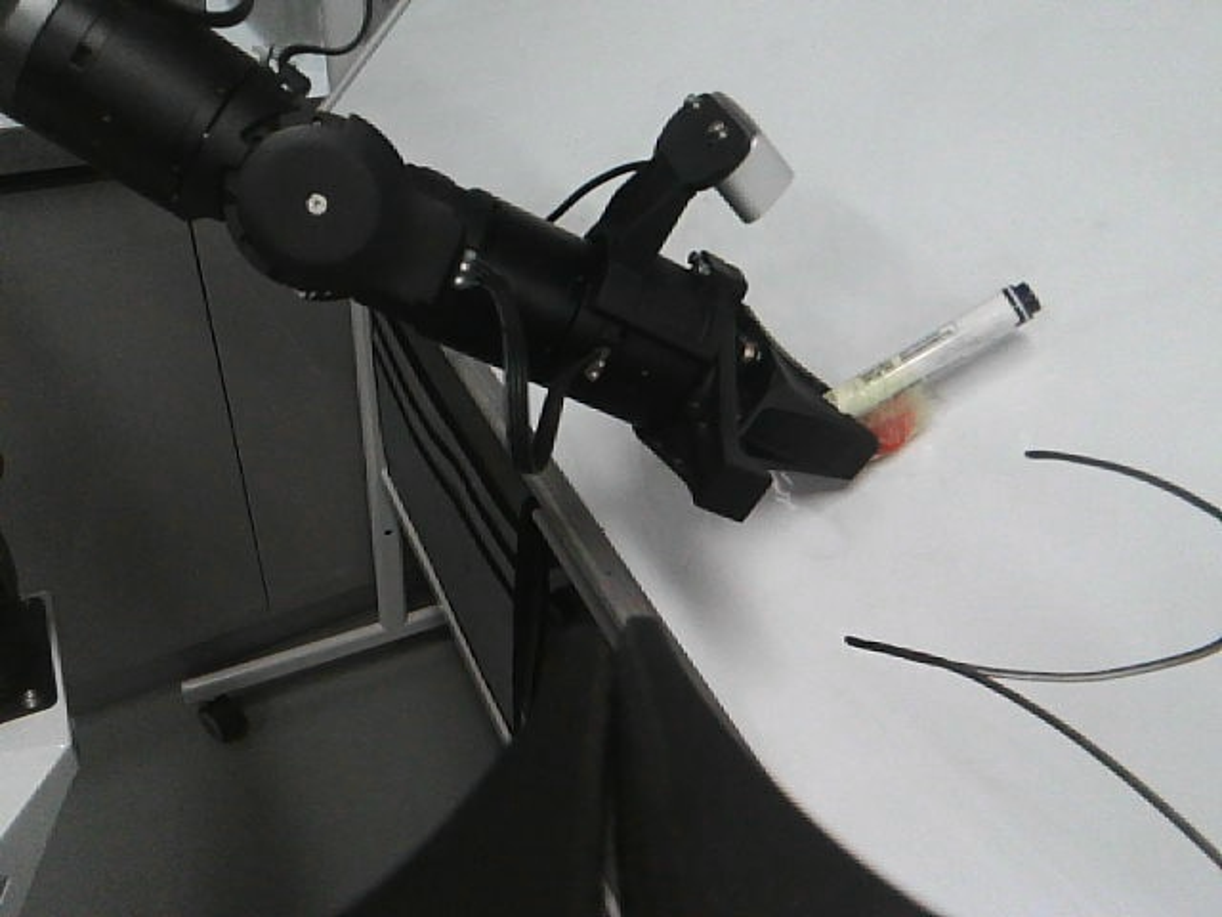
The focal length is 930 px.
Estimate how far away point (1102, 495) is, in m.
0.33
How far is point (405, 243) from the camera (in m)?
0.29
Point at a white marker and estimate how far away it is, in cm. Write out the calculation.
Location: (961, 339)
Endpoints: (839, 409), (1034, 296)
Apparent size = √((1034 - 839)² + (409 - 296)²) = 225 px
Physical size ≈ 8.5 cm
Depth = focal length × physical size / apparent size = 930 × 8.5 / 225 = 35.1 cm
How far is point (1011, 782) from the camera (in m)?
0.32
